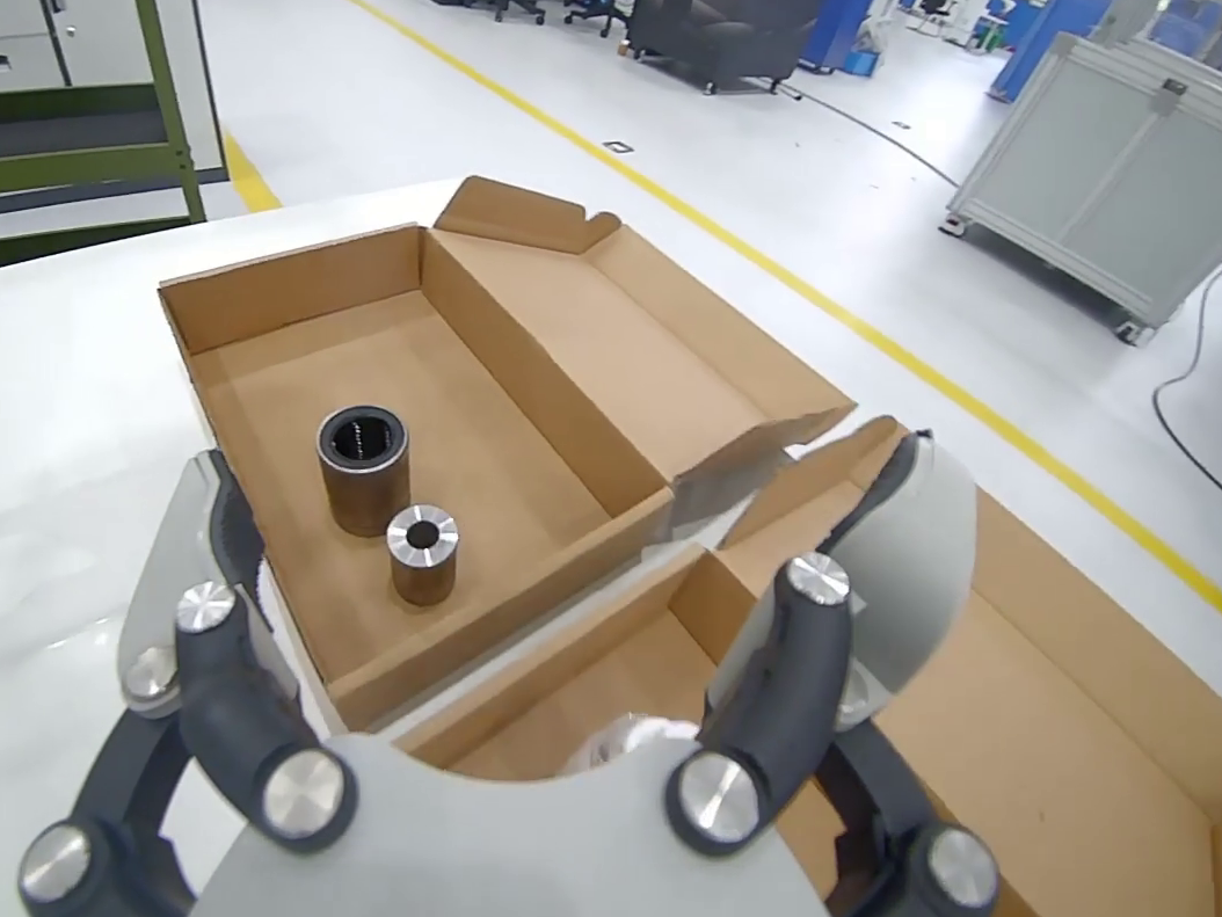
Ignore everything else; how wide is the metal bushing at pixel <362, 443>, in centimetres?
Approximately 4.6 centimetres.
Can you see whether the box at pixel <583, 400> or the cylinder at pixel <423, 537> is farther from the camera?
The box is the more distant one.
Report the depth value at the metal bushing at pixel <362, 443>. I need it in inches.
Estimated at 12.9 inches.
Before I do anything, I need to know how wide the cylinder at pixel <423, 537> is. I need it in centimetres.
Probably around 3.5 centimetres.
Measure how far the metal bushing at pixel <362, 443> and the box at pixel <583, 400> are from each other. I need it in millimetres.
Straight line: 143 millimetres.
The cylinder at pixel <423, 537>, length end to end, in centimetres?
5.9 centimetres end to end.
